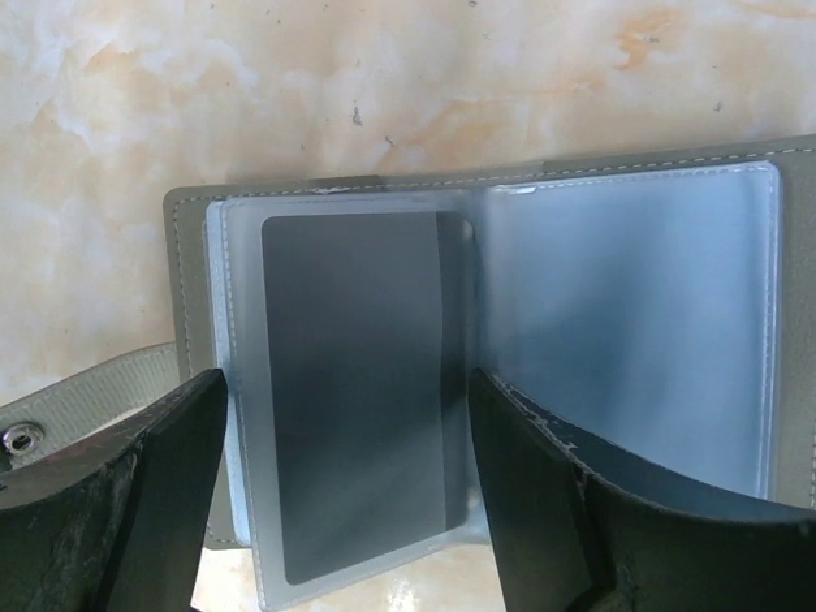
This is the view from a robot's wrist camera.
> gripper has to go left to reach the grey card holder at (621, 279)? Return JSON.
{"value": false}
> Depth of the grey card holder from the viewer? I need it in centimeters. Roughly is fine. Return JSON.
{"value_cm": 13}
